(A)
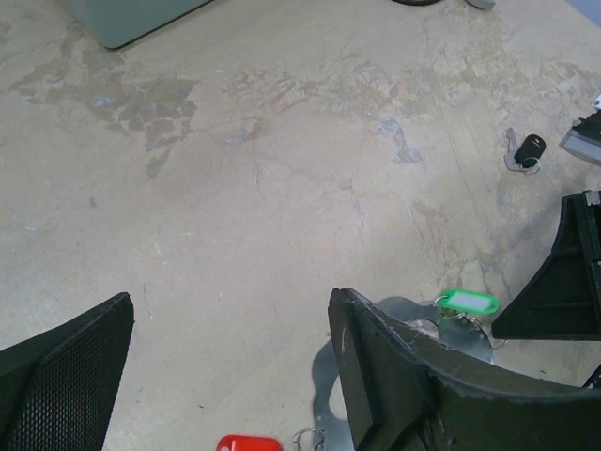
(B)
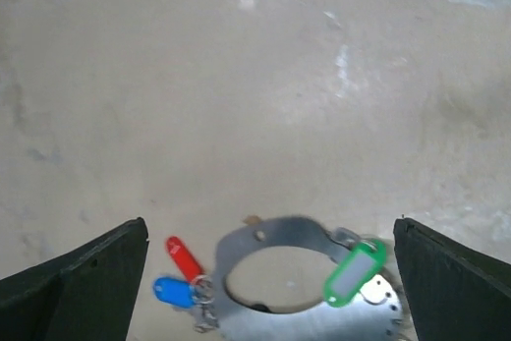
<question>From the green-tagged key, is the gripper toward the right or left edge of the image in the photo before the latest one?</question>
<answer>left</answer>
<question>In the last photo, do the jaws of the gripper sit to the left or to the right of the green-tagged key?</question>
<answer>left</answer>
